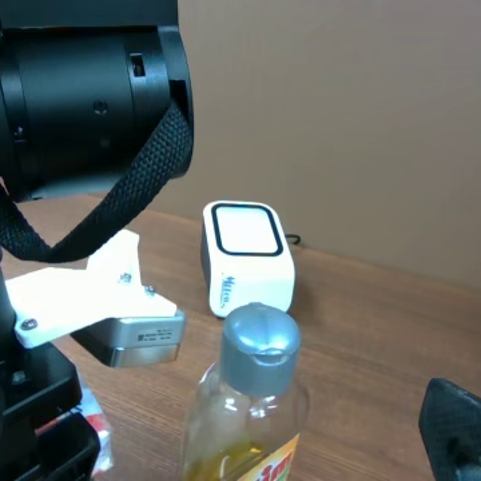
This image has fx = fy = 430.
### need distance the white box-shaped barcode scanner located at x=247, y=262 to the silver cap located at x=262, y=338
It's about 27.9 cm.

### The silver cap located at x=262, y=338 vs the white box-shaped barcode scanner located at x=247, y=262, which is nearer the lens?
That's the silver cap.

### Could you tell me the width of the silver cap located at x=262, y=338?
About 2.9 cm.

